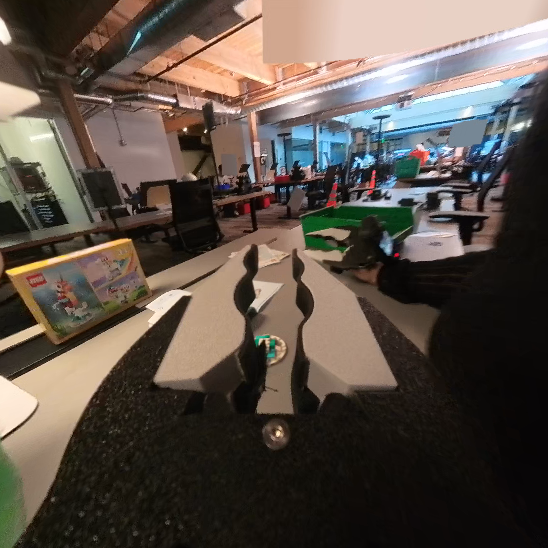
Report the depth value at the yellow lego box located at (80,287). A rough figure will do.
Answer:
~0.4 m.
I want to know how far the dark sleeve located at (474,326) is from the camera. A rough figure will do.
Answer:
~0.2 m.
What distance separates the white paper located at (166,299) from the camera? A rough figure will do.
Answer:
~0.4 m.
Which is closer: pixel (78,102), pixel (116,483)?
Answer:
Pixel (116,483).
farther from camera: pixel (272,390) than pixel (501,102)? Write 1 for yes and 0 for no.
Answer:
0
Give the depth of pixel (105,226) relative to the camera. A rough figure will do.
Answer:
~2.0 m.
